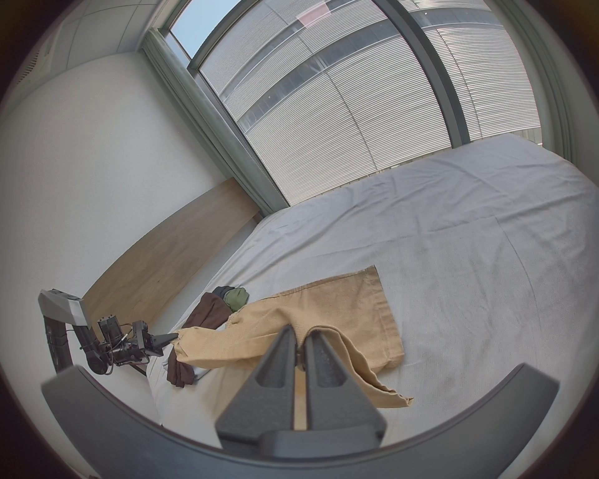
Input: Please report the distance between the lens and the spot at pixel (159, 204).
Output: Estimated at 865mm.
Input: Camera distance of the spot at pixel (250, 129)?
Output: It's 1150mm away.
Input: delta depth the spot at pixel (394, 182) vs the spot at pixel (290, 274)?
Output: Roughly 116mm farther from the camera.
Input: Range to the spot at pixel (177, 205)?
Output: Roughly 967mm.
Input: Please identify which of the spot at pixel (407, 365) and the spot at pixel (432, 167) is nearest the camera.
Output: The spot at pixel (407, 365) sits closer.
Input: I'm wondering how far the spot at pixel (159, 204) is from the spot at pixel (177, 205).
Output: I'd say 127mm.
